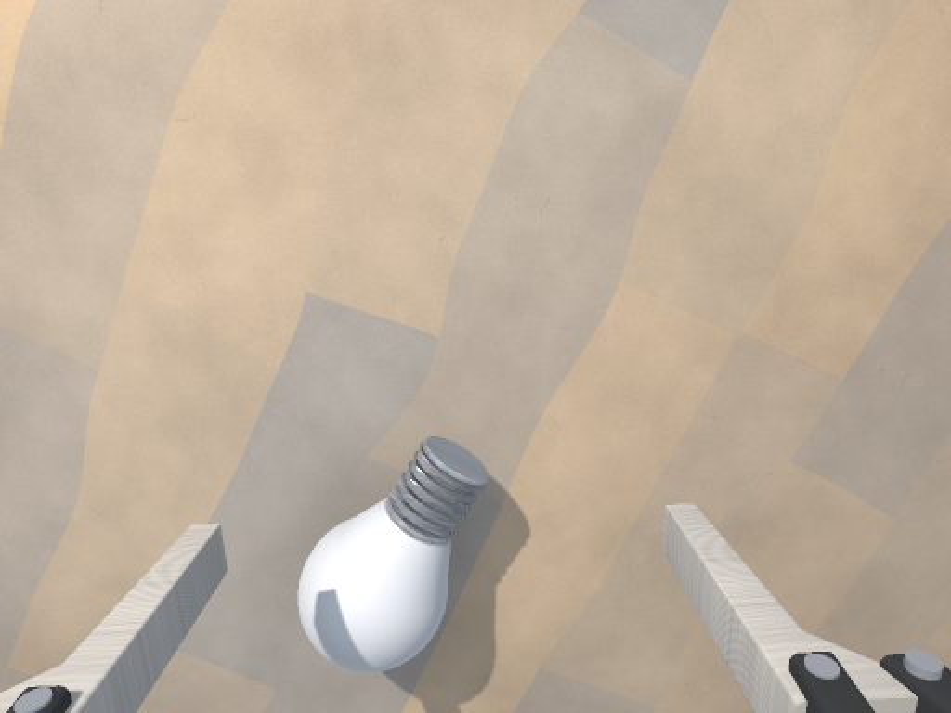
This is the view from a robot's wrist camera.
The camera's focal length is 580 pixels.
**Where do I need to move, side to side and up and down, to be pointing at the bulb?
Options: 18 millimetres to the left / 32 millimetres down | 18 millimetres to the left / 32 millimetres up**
18 millimetres to the left / 32 millimetres down

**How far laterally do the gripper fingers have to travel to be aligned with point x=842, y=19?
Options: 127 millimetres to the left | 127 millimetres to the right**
127 millimetres to the right

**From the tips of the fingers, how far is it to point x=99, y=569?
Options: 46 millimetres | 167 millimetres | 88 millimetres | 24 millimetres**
167 millimetres

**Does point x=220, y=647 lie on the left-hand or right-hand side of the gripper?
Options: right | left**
left

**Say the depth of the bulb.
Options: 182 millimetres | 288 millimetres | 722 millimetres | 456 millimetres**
182 millimetres

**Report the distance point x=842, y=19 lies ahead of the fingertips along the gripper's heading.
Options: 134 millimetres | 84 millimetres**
84 millimetres

